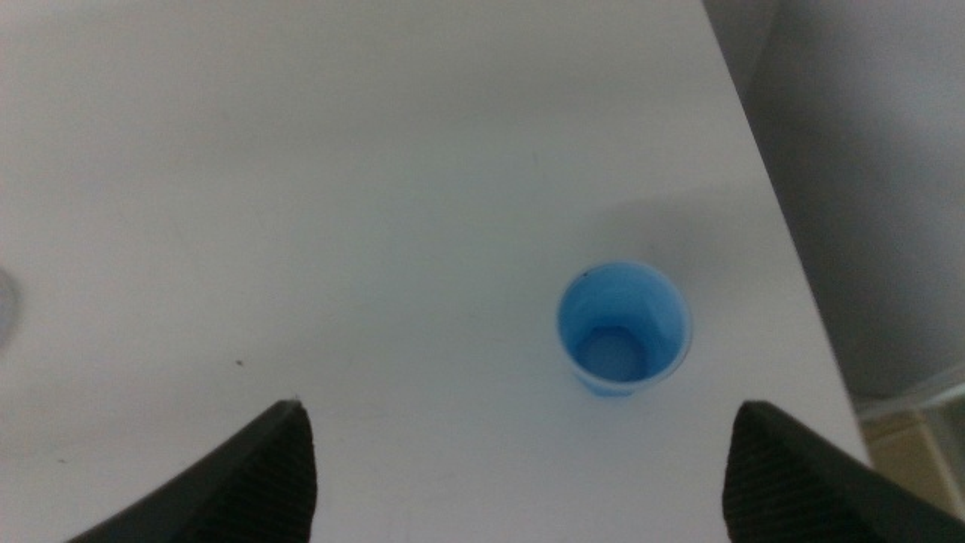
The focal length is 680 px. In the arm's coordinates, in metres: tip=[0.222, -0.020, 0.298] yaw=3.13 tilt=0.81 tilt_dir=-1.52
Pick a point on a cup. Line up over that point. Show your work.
Cup: at (621, 331)
Where the gripper would land: below the picture
Gap right in the picture ≈ 0.061 m
Gap up in the picture ≈ 0.134 m
Picture right, in the arm's axes = (cos(yaw), sin(yaw)) = (cos(3.13), sin(3.13)) = (-1.000, 0.012)
Picture up, in the arm's axes = (-sin(yaw), cos(yaw)) = (-0.012, -1.000)
Move = gap right × picture right + gap up × picture up = 0.061 × (-1.000, 0.012) + 0.134 × (-0.012, -1.000) = (-0.063, -0.133) m
Target = tip + move = (0.222, -0.020) + (-0.063, -0.133) = (0.159, -0.153) m
Length of the move = √((-0.063)² + (-0.133)²) = 0.147 m
Already lined up (within 0.02 m)? 0.147 ≥ 0.02, so no
